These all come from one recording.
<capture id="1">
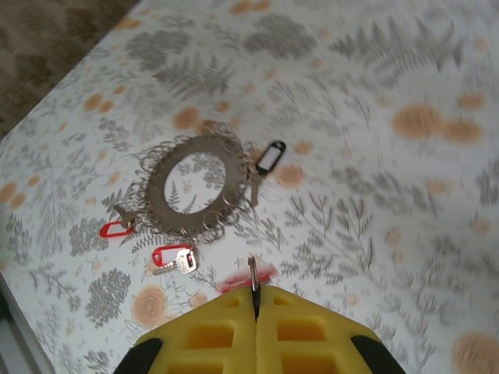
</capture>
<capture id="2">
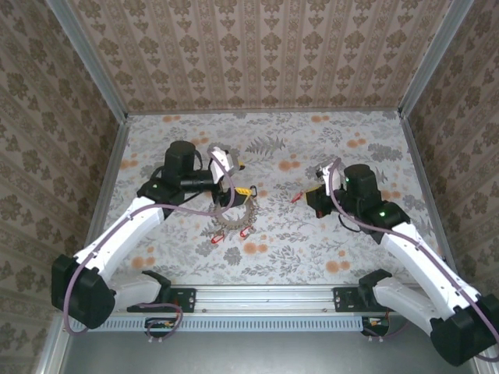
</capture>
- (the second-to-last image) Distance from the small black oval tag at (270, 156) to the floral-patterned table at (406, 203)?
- 0.149 m
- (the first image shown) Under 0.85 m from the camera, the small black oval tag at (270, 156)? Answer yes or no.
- yes
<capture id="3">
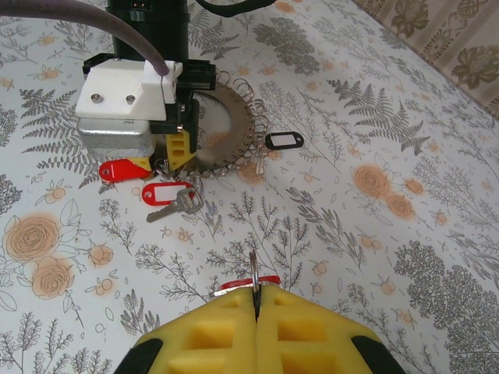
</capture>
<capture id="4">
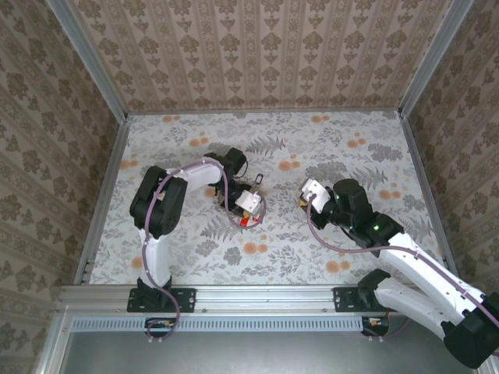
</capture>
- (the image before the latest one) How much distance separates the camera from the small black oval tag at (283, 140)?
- 0.355 m
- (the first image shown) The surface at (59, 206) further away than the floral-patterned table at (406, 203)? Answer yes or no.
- yes
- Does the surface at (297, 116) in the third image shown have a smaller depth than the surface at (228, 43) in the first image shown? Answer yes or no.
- yes
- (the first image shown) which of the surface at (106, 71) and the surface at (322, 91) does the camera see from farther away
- the surface at (106, 71)
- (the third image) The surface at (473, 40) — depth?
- 0.472 m
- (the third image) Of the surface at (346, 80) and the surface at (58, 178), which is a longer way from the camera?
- the surface at (346, 80)
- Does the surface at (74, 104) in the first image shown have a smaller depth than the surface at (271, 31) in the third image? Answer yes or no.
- no
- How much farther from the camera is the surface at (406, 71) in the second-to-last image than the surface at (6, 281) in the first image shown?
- 0.074 m
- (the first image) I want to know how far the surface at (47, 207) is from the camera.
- 0.442 m
